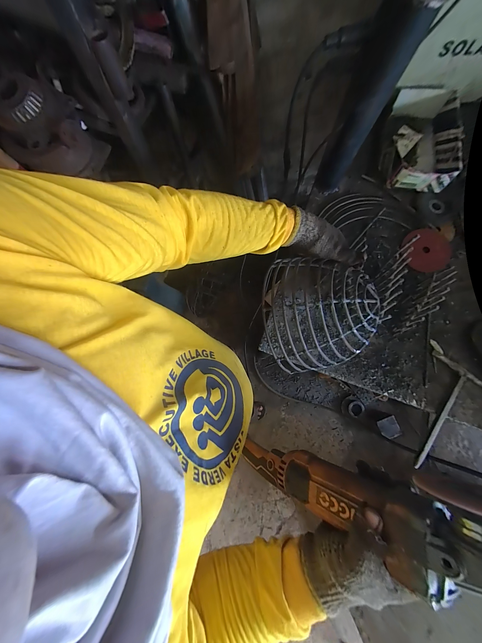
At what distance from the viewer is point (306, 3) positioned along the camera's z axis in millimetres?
630

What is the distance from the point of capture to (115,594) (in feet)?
0.422

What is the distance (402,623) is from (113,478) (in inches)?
52.55

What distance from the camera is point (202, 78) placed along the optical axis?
703 millimetres

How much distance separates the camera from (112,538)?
12.9 centimetres

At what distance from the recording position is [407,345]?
1.530 feet

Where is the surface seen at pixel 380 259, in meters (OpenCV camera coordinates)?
(0.317, -0.140, 0.508)

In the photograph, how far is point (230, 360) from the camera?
389mm

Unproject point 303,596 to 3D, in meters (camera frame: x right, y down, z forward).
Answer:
(0.068, 0.297, 0.241)

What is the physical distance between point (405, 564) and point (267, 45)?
1.223 metres

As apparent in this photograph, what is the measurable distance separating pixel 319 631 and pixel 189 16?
2.389 m

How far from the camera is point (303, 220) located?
366mm

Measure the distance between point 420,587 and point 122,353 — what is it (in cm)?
31.9

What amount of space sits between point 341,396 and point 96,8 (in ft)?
5.891

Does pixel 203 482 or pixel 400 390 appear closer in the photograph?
pixel 203 482

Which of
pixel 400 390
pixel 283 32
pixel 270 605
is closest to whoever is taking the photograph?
pixel 270 605

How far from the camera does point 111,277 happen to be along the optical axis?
0.752 ft

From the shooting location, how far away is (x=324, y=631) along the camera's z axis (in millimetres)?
1029

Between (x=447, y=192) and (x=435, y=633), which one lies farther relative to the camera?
(x=435, y=633)

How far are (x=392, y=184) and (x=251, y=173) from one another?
2.133 ft

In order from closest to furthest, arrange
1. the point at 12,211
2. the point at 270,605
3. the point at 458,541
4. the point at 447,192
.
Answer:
the point at 12,211
the point at 458,541
the point at 270,605
the point at 447,192

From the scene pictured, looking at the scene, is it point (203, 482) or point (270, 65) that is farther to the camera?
point (270, 65)

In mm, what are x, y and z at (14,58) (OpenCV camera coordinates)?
(-729, -844, 717)
